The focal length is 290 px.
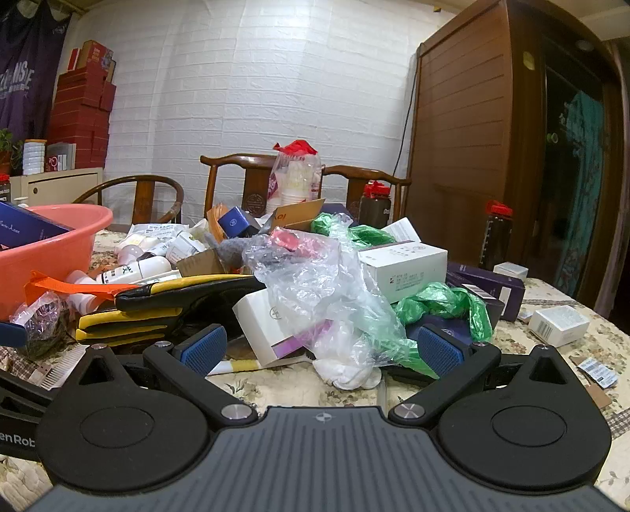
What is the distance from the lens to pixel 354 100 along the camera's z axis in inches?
55.41

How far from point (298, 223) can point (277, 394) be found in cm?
22.6

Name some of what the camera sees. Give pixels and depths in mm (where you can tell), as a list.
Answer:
- white box (268, 327): 240 mm
- crumpled clear plastic bag (315, 284)

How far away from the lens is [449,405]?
60mm

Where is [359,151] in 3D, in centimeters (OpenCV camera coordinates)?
(18.3, -54.8, 149.3)

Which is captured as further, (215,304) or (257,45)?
(257,45)

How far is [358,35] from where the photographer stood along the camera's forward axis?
1.294 m

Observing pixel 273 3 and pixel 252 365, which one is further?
pixel 273 3

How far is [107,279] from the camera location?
0.922ft

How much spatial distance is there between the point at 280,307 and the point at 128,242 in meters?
0.398

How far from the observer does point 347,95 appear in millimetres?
1392

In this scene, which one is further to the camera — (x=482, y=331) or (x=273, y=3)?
(x=273, y=3)

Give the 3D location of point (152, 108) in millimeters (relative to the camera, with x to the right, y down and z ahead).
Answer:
(-981, -829, 1316)

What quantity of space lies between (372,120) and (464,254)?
2.894 feet

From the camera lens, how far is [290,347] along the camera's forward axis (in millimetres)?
242

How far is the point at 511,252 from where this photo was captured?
2.722ft

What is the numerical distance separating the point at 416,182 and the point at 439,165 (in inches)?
9.40

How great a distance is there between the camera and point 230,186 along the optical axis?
4.705 feet
